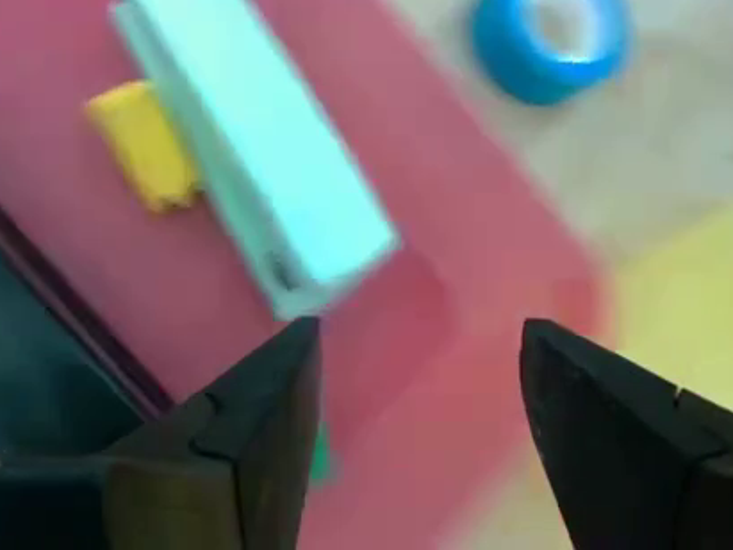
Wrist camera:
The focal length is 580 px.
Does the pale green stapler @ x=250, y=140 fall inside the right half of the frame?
no
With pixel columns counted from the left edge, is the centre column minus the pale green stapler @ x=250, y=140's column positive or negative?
positive
